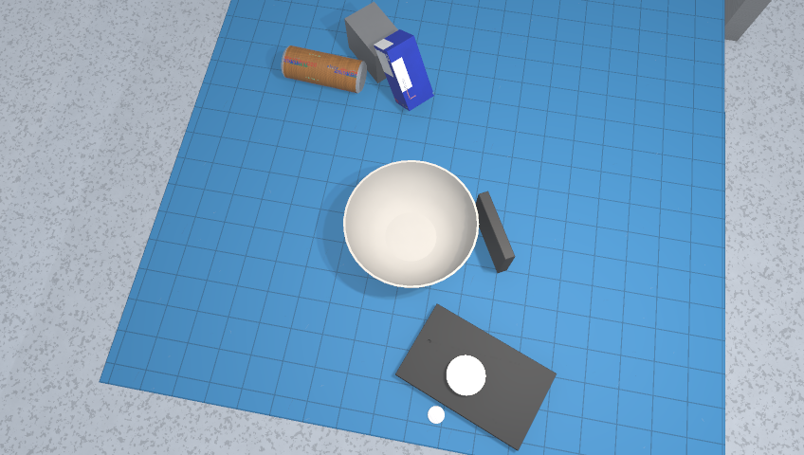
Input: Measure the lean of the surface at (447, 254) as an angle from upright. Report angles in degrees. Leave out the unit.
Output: 48
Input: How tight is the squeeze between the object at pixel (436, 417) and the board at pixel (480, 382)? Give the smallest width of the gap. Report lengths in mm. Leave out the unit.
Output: 5
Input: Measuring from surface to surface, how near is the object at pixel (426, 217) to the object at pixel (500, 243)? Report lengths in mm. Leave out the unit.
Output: 9
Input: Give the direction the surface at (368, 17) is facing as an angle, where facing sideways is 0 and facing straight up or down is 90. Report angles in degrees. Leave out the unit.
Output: 90
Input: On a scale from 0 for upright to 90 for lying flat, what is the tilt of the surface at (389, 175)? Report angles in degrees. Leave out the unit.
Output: 21
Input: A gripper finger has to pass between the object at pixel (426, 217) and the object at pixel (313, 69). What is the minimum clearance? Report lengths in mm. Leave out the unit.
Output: 169
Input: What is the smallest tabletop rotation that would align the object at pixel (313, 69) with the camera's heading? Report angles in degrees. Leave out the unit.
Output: 74
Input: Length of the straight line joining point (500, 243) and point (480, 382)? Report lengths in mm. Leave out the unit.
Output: 194
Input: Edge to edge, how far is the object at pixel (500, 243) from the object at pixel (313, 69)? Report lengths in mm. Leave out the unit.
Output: 275
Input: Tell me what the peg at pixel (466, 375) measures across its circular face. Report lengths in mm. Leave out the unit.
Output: 54
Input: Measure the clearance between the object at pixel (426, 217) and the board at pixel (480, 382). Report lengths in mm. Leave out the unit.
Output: 37
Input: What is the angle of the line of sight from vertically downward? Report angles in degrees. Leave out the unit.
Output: 19
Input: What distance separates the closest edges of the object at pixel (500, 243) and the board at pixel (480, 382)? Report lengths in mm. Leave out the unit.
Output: 89
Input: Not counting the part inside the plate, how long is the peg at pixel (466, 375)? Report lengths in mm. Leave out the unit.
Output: 10
